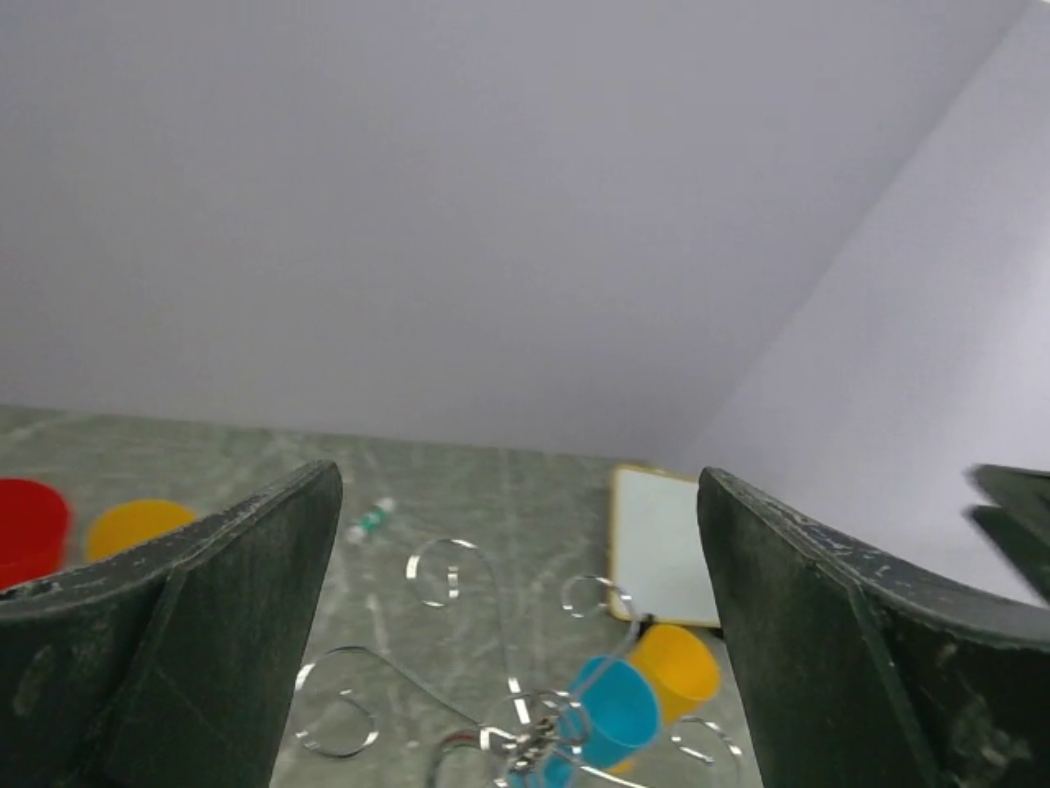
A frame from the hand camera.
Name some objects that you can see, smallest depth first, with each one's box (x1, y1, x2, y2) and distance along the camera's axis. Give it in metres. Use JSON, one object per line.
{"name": "yellow plastic cup", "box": [85, 499, 197, 561], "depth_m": 0.517}
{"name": "blue plastic cup", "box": [561, 655, 661, 768], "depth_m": 0.612}
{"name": "yellow plastic cup", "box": [627, 624, 720, 727], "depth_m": 0.662}
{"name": "small green white bottle", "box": [346, 497, 395, 545], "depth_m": 0.834}
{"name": "white rectangular board", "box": [609, 466, 720, 627], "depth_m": 0.901}

